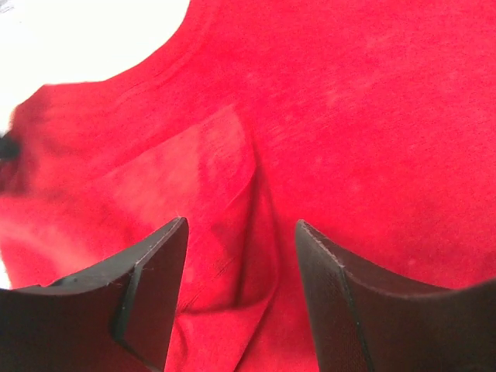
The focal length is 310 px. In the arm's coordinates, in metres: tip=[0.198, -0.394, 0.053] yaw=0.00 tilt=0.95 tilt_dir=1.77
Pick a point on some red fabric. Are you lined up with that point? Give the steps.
Red fabric: at (325, 116)
Where the gripper would land, going straight down: (252, 222)
Error right in the image ≈ 0.041 m
Error up in the image ≈ 0.059 m
Image right, in the arm's axes = (cos(yaw), sin(yaw)) = (cos(0.00), sin(0.00)) = (1.000, 0.000)
Image up, in the arm's axes = (-sin(yaw), cos(yaw)) = (0.000, 1.000)
Move = error right × image right + error up × image up = 0.041 × (1.000, 0.000) + 0.059 × (0.000, 1.000) = (0.041, 0.059) m
Target = tip + move = (0.198, -0.394) + (0.041, 0.059) = (0.239, -0.335) m
Distance to move = √(0.041² + 0.059²) = 0.072 m
Lined up (within 0.02 m)? 0.072 ≥ 0.02, so no
